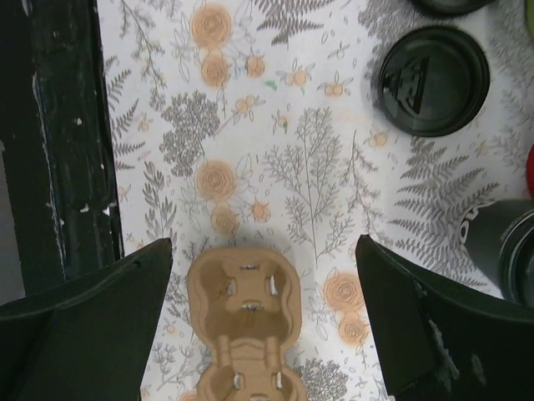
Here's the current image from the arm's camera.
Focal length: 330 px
- Along the approach axis only, how far from the fingertips to the brown moulded-pulp cup carrier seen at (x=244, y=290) (cm)?
- 7.0 centimetres
- In this wrist-cam shot, is the brown moulded-pulp cup carrier on the left or the right side of the fingers?
- left
